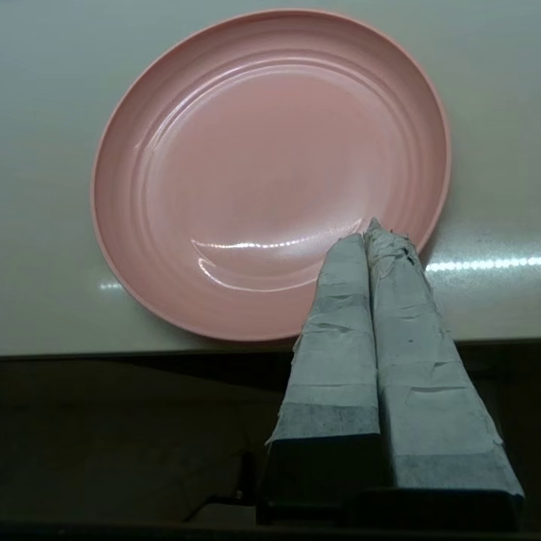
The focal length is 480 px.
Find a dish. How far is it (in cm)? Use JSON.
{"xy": [265, 164], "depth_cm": 28.1}
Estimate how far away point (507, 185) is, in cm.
25.8
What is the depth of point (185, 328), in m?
0.239
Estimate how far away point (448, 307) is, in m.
0.243
